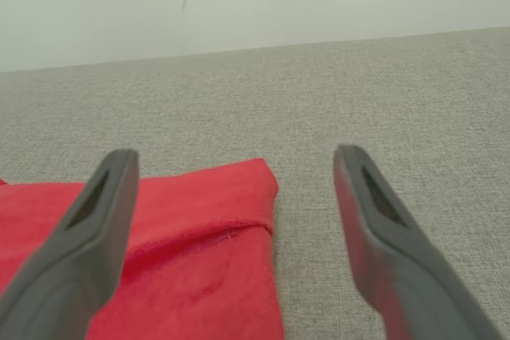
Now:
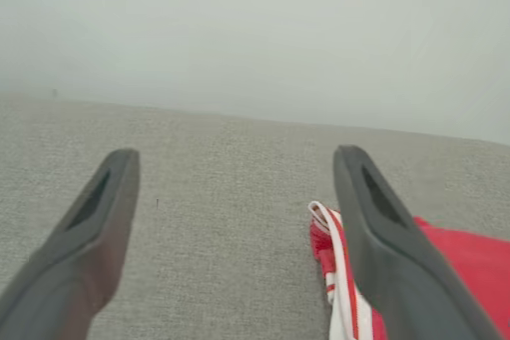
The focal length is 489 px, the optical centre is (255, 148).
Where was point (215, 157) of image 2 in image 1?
[342, 57]
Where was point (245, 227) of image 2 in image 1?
[385, 93]
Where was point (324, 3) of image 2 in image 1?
out of view
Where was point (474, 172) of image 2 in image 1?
out of view
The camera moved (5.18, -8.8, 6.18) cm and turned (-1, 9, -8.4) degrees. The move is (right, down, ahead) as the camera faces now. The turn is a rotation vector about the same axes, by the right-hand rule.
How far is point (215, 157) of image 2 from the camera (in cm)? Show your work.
In image 1: (342, 57)
Lens distortion: small
Corrected for the turn = (342, 57) rotated by (1, -9, 8.4) degrees = (277, 58)
Shift in y = 58 - 157 = -99 px
Pixels from centre = 58 - 148 = -90 px
Depth = (focal length * move down - pixels from centre * move ahead) / shift = (489 * (-8.8) - (-90) * 6.18) / (-99) = (-4303.2 - (-556.2)) / (-99) = -3747 / (-99) = 37.8 cm
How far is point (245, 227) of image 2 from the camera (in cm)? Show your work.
In image 1: (385, 93)
Lens distortion: small
Corrected for the turn = (385, 93) rotated by (1, -9, 8.4) degrees = (313, 100)
Shift in y = 100 - 227 = -127 px
Pixels from centre = 100 - 148 = -48 px
Depth = (focal length * move down - pixels from centre * move ahead) / shift = (489 * (-8.8) - (-48) * 6.18) / (-127) = (-4303.2 - (-296.64)) / (-127) = -4006.56 / (-127) = 31.5 cm
